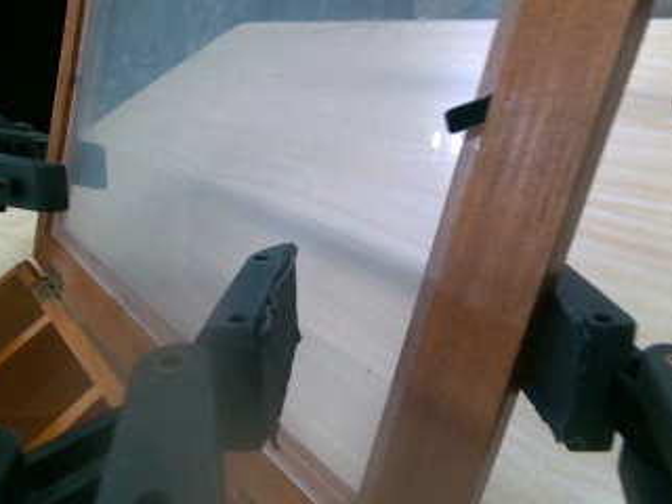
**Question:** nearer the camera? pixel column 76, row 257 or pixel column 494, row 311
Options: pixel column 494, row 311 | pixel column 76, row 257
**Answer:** pixel column 494, row 311

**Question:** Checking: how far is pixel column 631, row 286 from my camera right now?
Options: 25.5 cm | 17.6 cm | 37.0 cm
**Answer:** 17.6 cm

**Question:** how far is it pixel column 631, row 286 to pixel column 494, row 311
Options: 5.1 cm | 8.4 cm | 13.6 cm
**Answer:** 13.6 cm

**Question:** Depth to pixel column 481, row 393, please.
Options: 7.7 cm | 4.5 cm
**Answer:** 7.7 cm

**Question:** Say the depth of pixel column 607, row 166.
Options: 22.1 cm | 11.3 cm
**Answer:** 22.1 cm

